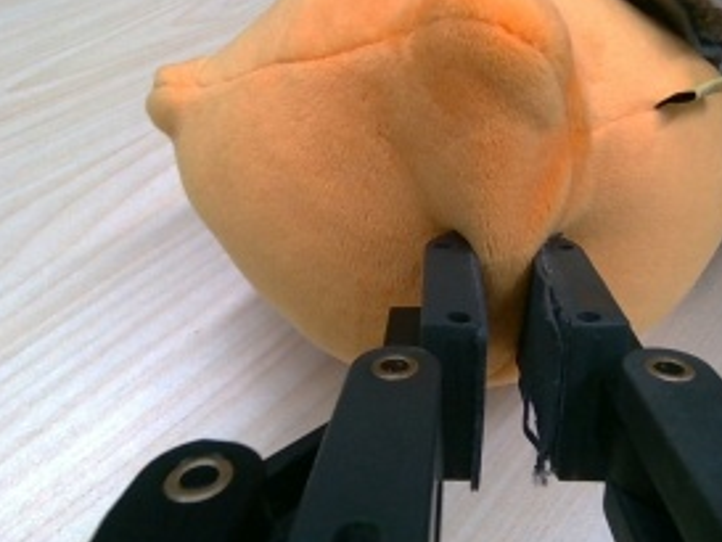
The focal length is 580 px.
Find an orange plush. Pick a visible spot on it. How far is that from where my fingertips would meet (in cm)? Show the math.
Where the fingertips would meet: at (498, 289), depth ≈ 11.4 cm
Orange plush: at (424, 107), depth ≈ 9.0 cm
Forward = object depth - fingertip depth = 9.0 - 11.4 = -2.4 cm
Right of the fingertips ≈ -1.4 cm
Down from the fingertips ≈ -3.0 cm
Straight-line distance = √(forward² + right² + down²) = √((-2.4)² + (-1.4)² + (-3.0)²) = 4.1 cm
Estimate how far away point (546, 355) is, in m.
0.09
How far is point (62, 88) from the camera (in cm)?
22.9
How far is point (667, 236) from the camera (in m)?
0.12
